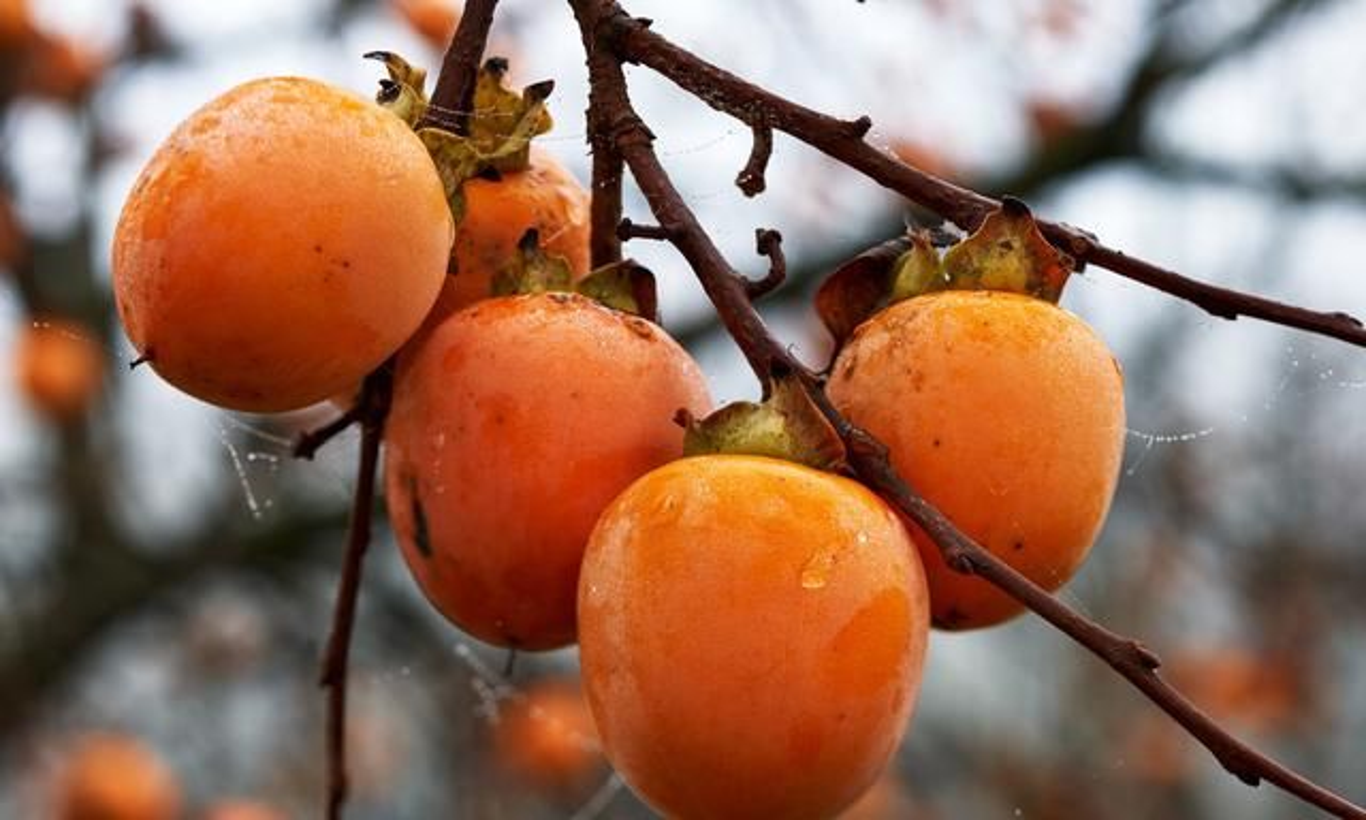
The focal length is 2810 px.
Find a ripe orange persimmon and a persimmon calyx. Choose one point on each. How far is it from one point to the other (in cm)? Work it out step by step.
Ripe orange persimmon: pixel (526, 451), depth: about 55.7 cm
Persimmon calyx: pixel (955, 270), depth: about 57.8 cm
Difference in the image plane: about 9.5 cm
Depth difference = 57.8 - 55.7 = 2.1 cm
Straight-line distance = sqrt(difference in the image plane^2 + depth difference^2) = sqrt(9.5^2 + 2.1^2) = 9.7 cm
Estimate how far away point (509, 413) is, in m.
0.56
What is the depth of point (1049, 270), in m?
0.57
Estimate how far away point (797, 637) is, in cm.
51.2
